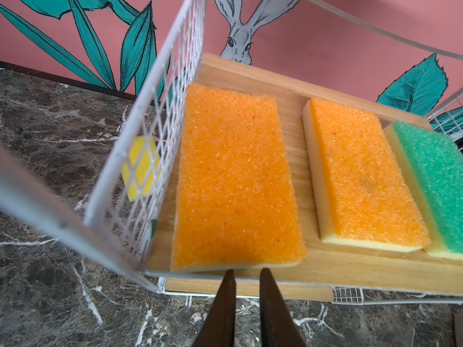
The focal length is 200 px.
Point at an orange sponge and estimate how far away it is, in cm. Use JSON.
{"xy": [237, 228], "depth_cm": 9.9}
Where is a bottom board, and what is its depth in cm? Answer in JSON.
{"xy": [335, 265], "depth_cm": 12.4}
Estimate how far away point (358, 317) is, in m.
0.36
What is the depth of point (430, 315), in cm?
40.4
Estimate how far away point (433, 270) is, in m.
0.14
